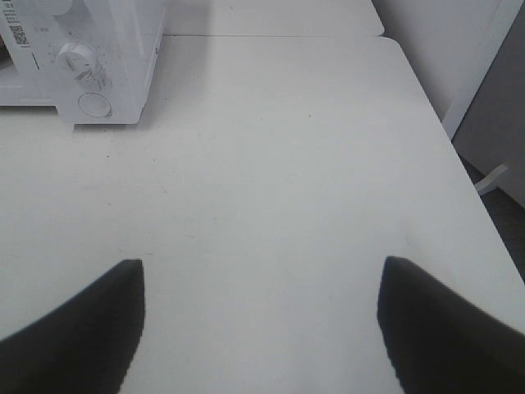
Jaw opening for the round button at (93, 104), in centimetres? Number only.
3.6
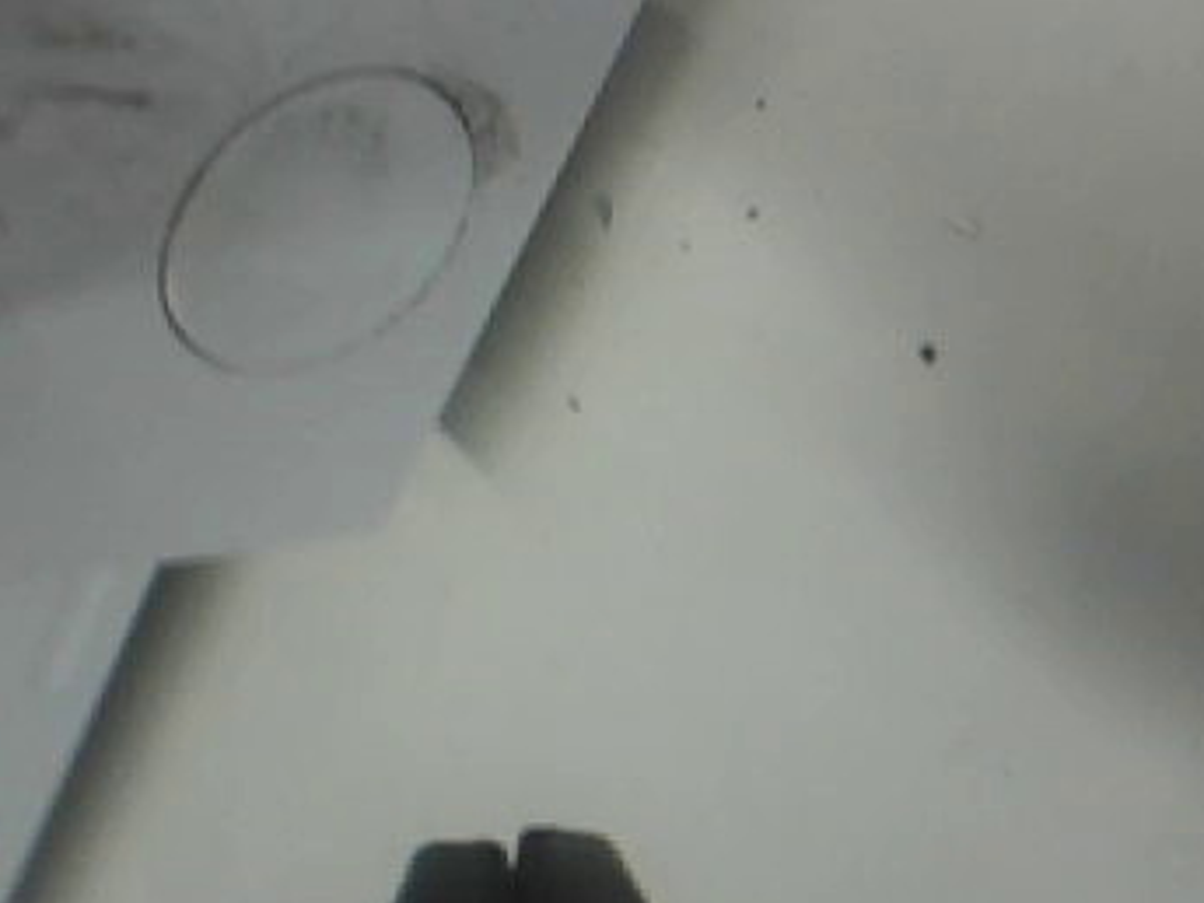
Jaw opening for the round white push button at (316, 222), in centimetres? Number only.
3.4
